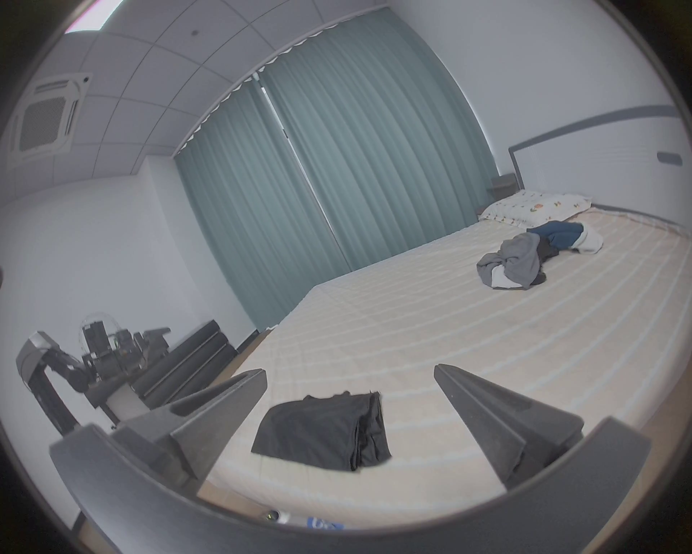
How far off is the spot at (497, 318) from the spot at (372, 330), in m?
0.40
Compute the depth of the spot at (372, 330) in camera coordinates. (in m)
0.65
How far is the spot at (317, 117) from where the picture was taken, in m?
1.43
